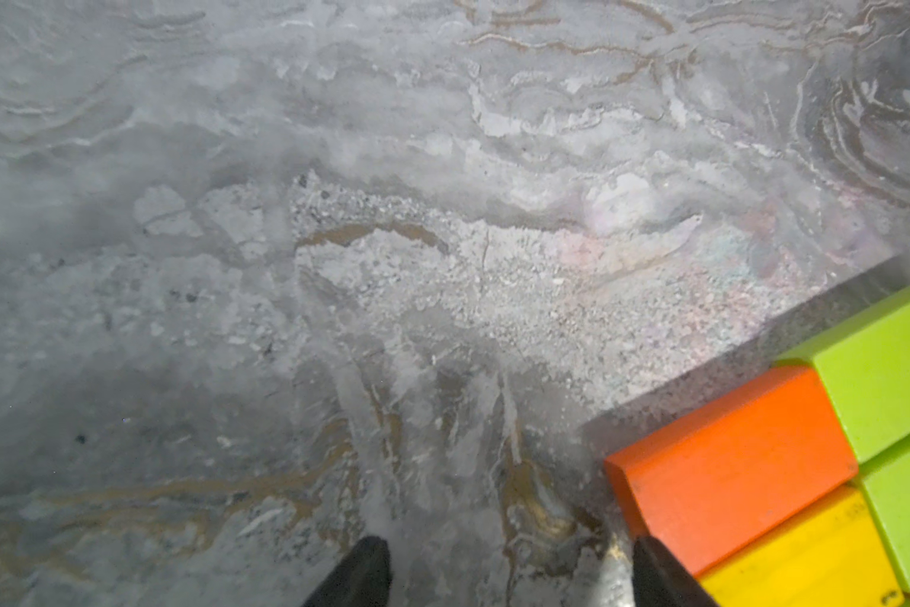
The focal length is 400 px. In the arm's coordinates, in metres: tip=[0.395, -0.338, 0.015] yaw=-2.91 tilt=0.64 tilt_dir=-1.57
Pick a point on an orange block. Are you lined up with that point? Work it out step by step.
Orange block: at (724, 472)
Going straight down, the gripper lands at: (511, 556)
Offset right in the picture ≈ 0.049 m
Offset up in the picture ≈ 0.019 m
Picture right, in the arm's axes = (cos(yaw), sin(yaw)) = (cos(-2.91), sin(-2.91)) = (-0.973, -0.230)
Picture up, in the arm's axes = (-sin(yaw), cos(yaw)) = (0.230, -0.973)
Move = offset right × picture right + offset up × picture up = 0.049 × (-0.973, -0.230) + 0.019 × (0.230, -0.973) = (-0.043, -0.030) m
Target = tip + move = (0.395, -0.338) + (-0.043, -0.030) = (0.352, -0.368) m
Length of the move = √((-0.043)² + (-0.030)²) = 0.052 m
Lined up (within 0.02 m)? 0.052 ≥ 0.02, so no
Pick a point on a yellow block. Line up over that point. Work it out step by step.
Yellow block: at (807, 586)
Going straight down, the gripper lands at: (511, 556)
Offset right in the picture ≈ 0.069 m
Offset up in the picture ≈ -0.006 m
Picture right, in the arm's axes = (cos(yaw), sin(yaw)) = (cos(-2.91), sin(-2.91)) = (-0.973, -0.230)
Picture up, in the arm's axes = (-sin(yaw), cos(yaw)) = (0.230, -0.973)
Move = offset right × picture right + offset up × picture up = 0.069 × (-0.973, -0.230) + (-0.006) × (0.230, -0.973) = (-0.069, -0.010) m
Target = tip + move = (0.395, -0.338) + (-0.069, -0.010) = (0.326, -0.348) m
Length of the move = √((-0.069)² + (-0.010)²) = 0.070 m
Lined up before moving (within 0.02 m)? 0.070 ≥ 0.02, so no
